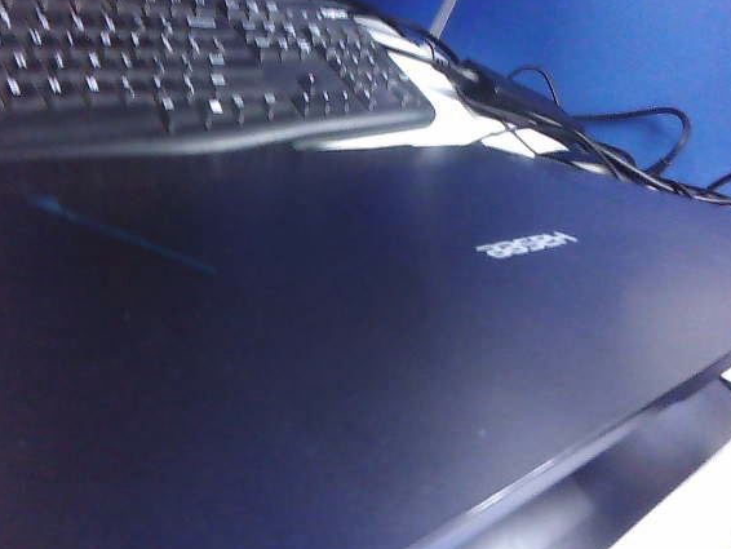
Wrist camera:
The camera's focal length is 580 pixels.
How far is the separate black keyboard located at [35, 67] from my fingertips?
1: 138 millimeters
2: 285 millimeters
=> 2: 285 millimeters
